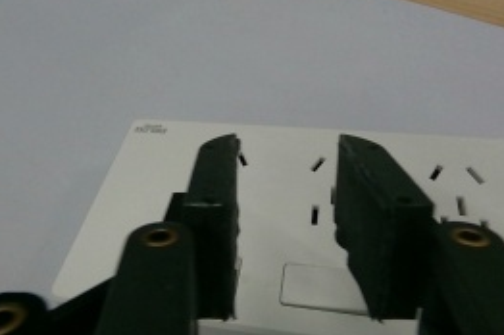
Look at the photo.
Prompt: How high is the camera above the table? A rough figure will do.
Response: The camera is at 15 cm.

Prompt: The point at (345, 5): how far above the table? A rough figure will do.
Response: It's 0 cm up.

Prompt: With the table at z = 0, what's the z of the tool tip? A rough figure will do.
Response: The drop is 7 cm.

